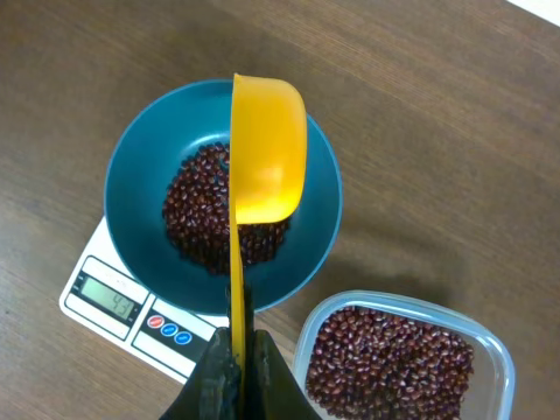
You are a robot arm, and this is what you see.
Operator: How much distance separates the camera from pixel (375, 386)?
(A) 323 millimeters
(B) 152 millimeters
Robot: A
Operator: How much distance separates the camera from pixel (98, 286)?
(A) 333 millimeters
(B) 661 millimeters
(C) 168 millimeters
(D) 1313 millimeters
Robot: A
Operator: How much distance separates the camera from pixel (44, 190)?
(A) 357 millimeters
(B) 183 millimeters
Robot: A
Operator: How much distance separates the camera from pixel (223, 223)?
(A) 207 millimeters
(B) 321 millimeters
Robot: B
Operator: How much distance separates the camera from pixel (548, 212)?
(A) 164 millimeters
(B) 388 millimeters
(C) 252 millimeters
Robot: B
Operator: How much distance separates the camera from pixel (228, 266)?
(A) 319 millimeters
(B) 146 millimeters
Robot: A
